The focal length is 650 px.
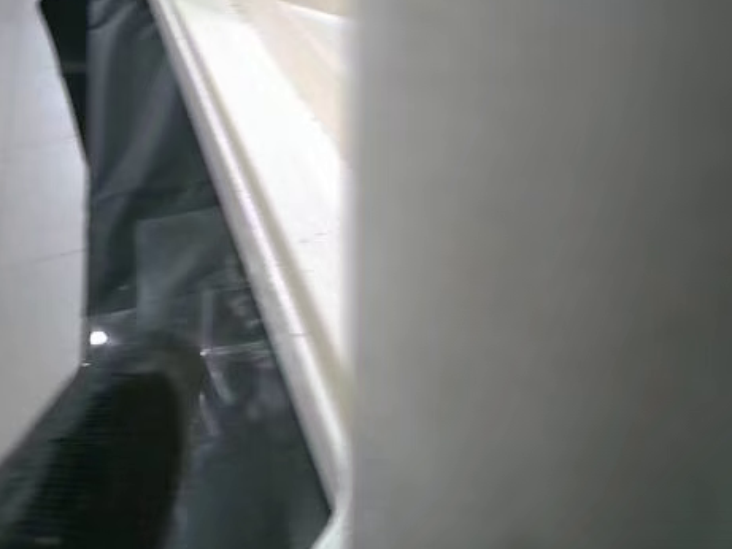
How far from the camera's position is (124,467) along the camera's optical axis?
0.237 ft

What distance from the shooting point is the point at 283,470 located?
17.4cm

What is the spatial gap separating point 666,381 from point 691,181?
0.162 feet

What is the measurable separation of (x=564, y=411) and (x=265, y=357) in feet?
0.471

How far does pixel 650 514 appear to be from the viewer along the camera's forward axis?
6.5 centimetres

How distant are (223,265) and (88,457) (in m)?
0.182

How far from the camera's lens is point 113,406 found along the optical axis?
0.075 m

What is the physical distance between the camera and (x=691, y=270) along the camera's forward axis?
0.065m

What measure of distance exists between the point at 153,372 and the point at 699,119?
0.089 meters

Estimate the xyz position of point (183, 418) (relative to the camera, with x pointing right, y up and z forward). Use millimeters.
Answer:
(-25, -20, 89)

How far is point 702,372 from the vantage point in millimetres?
62

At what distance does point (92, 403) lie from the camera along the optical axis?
0.075 meters

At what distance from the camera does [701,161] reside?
101 mm

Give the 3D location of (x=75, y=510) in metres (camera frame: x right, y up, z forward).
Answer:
(-0.029, -0.024, 0.065)

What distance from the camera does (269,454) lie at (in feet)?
0.584

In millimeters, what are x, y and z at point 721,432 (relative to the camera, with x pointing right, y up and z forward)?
(32, -14, 60)

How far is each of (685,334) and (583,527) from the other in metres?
0.024
